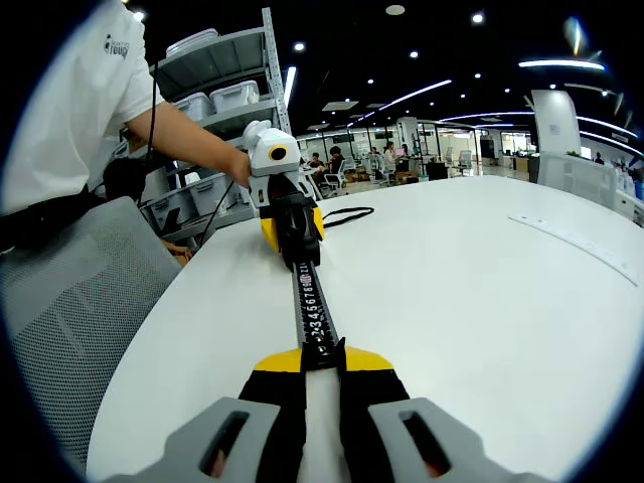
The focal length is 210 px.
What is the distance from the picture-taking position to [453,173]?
4.396m

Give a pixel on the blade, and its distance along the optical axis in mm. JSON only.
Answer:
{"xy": [313, 313], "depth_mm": 153}

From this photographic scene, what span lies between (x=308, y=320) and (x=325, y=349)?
0.032m

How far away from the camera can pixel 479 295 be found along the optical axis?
0.140 metres

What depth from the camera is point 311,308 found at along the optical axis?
6.26 inches

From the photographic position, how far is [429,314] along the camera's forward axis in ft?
0.460

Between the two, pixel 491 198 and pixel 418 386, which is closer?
pixel 418 386

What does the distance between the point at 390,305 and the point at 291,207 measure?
0.486 feet

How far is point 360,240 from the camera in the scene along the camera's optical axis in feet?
0.965

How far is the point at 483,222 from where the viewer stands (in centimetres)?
27.1

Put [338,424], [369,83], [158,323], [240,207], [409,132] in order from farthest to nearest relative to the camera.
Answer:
[409,132]
[369,83]
[240,207]
[158,323]
[338,424]

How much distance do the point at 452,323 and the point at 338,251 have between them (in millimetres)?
174

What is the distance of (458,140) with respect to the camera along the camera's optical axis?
485.4 cm

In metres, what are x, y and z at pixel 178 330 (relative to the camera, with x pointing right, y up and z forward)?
(-0.148, -0.082, 0.165)

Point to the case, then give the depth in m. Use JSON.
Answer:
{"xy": [293, 227], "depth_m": 0.228}

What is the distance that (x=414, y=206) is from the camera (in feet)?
1.345

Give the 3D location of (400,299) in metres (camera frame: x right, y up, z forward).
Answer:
(0.062, -0.041, 0.164)

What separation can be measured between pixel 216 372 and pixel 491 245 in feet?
1.021

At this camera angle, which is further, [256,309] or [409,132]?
[409,132]
